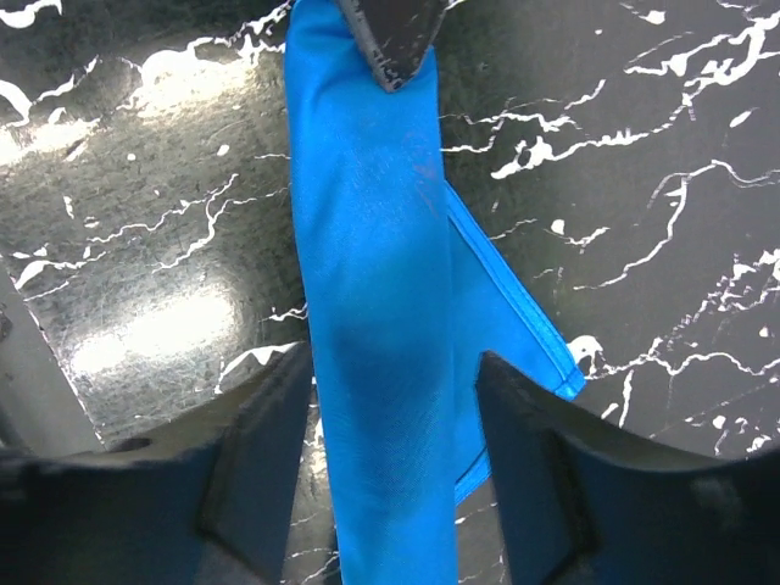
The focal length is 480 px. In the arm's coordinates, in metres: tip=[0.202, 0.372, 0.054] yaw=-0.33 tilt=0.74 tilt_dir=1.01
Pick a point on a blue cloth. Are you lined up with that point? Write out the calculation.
Blue cloth: at (412, 293)
Spot straight below the gripper: (380, 348)
Error right in the image ~ 0.011 m
Error up in the image ~ 0.017 m
Image right, in the arm's axes = (cos(yaw), sin(yaw)) = (cos(-0.33), sin(-0.33)) = (0.946, -0.324)
Image up, in the arm's axes = (-sin(yaw), cos(yaw)) = (0.324, 0.946)
Move = error right * image right + error up * image up = 0.011 * (0.946, -0.324) + 0.017 * (0.324, 0.946) = (0.016, 0.013) m
Target = tip + move = (0.202, 0.372) + (0.016, 0.013) = (0.218, 0.385) m
Length of the move = sqrt(0.016**2 + 0.013**2) = 0.021 m
Lined up (within 0.02 m)? 0.021 >= 0.02, so no
